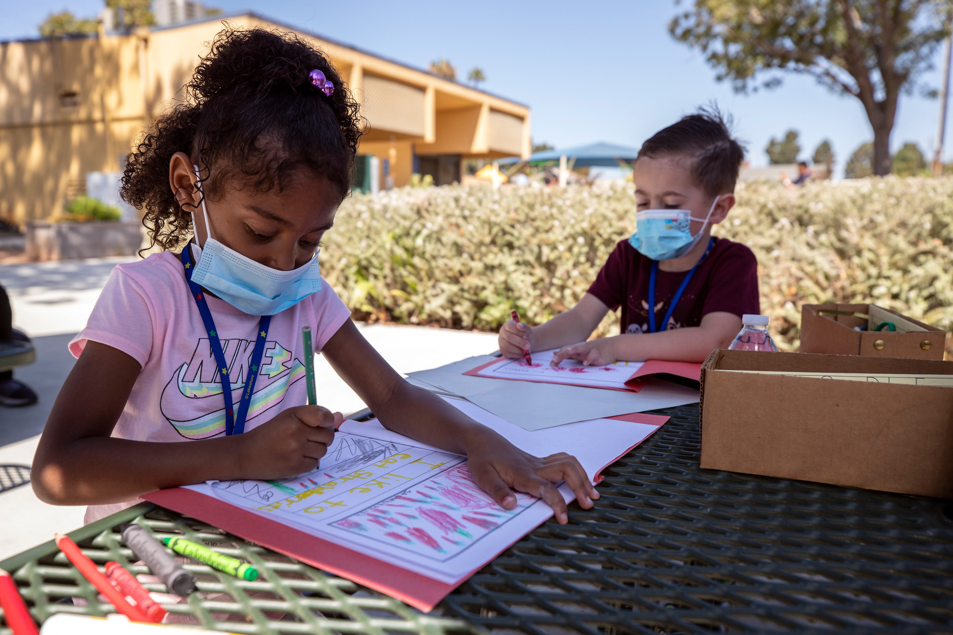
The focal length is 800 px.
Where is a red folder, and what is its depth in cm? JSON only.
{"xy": [325, 549], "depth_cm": 63.2}
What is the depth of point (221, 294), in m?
0.971
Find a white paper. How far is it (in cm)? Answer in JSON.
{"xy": [420, 494], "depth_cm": 73.7}
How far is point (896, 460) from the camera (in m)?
0.736
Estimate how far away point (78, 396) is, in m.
0.785
